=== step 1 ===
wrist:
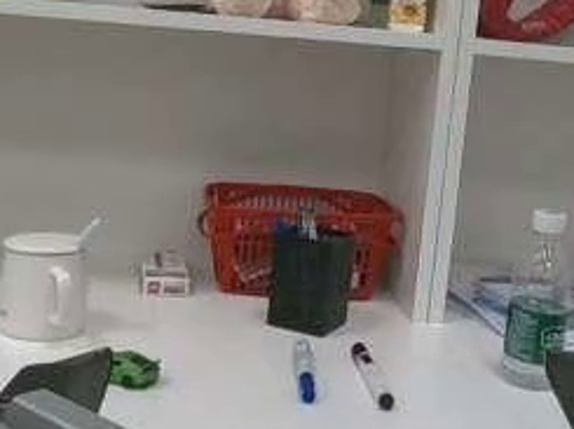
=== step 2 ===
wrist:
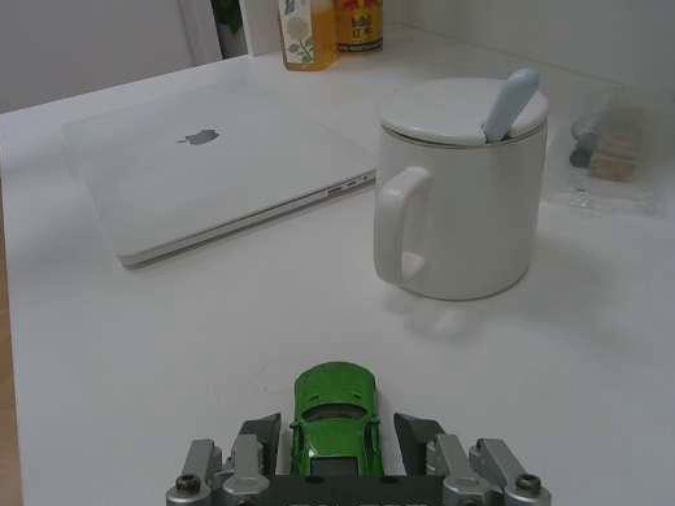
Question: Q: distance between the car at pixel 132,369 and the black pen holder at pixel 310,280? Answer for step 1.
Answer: Estimated: 9.8 inches.

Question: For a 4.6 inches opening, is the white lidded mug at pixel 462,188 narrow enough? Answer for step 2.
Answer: yes

